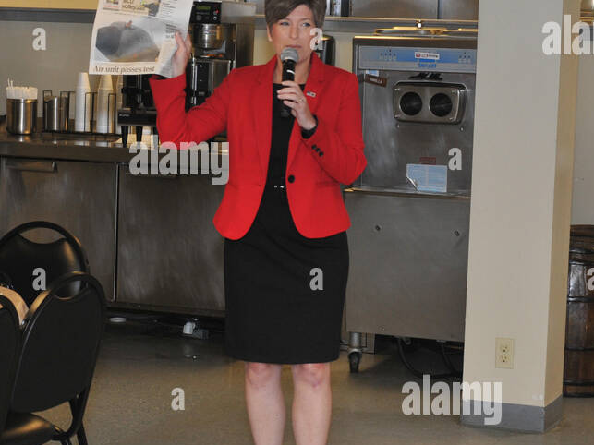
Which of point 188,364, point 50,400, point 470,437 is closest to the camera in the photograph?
point 50,400

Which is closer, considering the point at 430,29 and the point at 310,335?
the point at 310,335

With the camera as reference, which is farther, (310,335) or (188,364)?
(188,364)

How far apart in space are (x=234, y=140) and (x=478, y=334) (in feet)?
6.49

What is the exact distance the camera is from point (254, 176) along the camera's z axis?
13.8 feet

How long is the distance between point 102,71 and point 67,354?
819 millimetres

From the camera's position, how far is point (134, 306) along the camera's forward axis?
717 cm

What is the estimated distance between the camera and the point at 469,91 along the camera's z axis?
6527 mm

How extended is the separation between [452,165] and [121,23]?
295 centimetres

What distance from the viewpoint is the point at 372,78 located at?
21.9 feet

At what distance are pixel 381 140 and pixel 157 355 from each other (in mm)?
1519

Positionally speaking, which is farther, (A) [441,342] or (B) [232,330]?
(A) [441,342]

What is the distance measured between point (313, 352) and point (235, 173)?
59 cm

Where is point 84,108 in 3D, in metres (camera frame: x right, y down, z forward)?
(-1.16, -0.62, 7.59)

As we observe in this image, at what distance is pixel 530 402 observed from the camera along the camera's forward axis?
582 centimetres

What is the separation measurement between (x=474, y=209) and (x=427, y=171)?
882 millimetres

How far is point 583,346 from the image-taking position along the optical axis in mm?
6391

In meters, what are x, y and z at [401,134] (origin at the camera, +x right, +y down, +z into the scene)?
(0.49, -0.42, 6.65)

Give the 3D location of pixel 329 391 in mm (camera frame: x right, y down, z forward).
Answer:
(97, 515, 4292)

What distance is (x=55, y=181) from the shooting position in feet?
23.5

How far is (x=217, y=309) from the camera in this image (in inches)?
277

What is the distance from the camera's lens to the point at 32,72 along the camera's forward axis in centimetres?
814

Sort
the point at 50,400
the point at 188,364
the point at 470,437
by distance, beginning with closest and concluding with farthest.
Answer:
the point at 50,400 < the point at 470,437 < the point at 188,364
